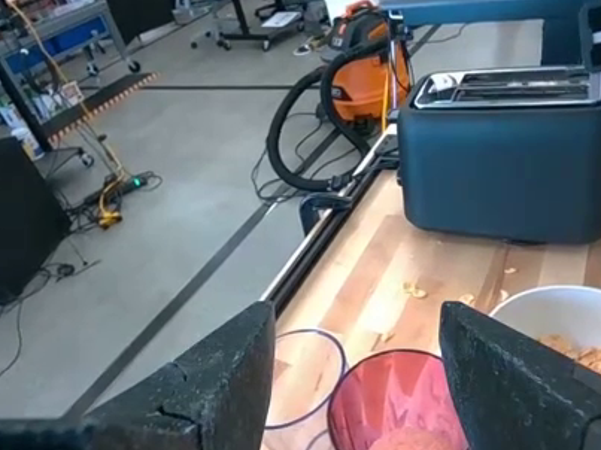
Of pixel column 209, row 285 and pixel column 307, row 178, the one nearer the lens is pixel column 209, row 285.
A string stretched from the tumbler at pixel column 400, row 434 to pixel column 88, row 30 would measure 5.5 meters.
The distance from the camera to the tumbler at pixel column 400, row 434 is 0.3 meters.
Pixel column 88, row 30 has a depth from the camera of 4.9 meters.
